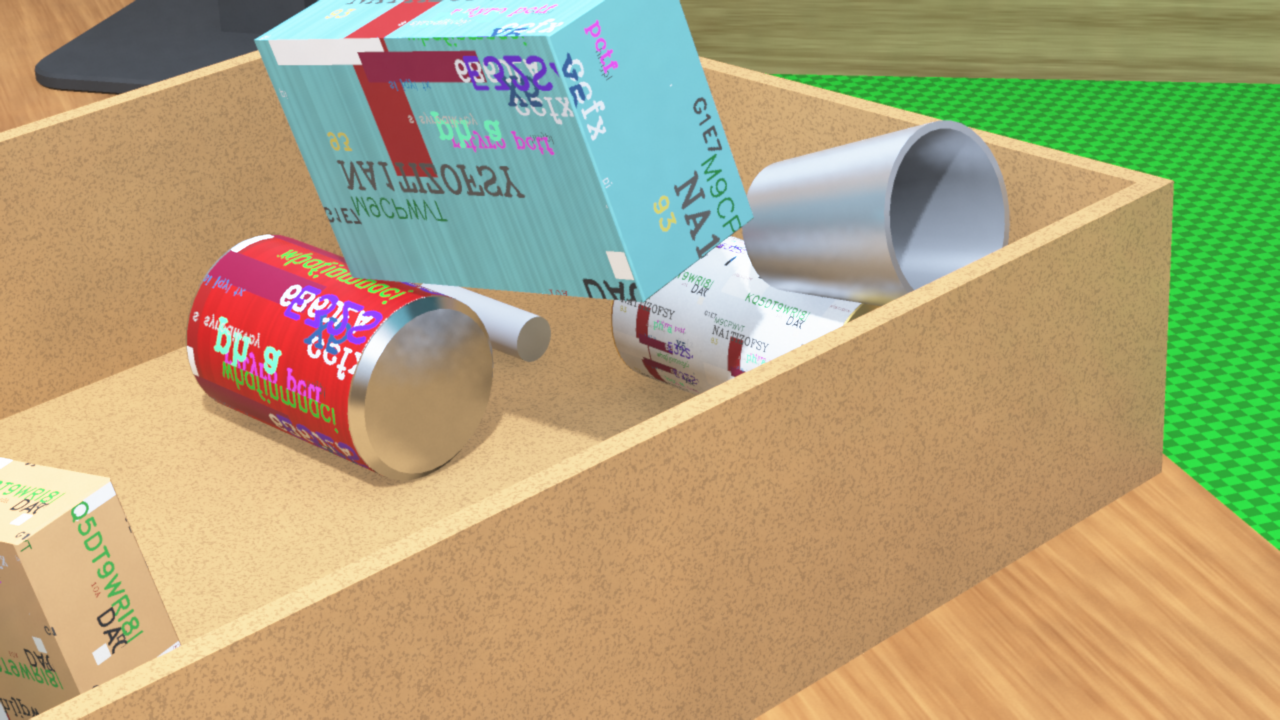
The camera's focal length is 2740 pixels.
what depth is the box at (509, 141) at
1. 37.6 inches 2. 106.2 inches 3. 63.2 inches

1. 37.6 inches

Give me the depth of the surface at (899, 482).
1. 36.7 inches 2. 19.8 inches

1. 36.7 inches

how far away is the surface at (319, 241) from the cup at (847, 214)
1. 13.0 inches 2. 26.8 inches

1. 13.0 inches

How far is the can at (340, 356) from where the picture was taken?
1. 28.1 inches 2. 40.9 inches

2. 40.9 inches

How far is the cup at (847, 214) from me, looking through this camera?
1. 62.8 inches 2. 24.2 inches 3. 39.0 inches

3. 39.0 inches

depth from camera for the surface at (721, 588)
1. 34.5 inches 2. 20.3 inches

1. 34.5 inches

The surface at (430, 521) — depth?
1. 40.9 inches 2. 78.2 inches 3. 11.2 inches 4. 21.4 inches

1. 40.9 inches

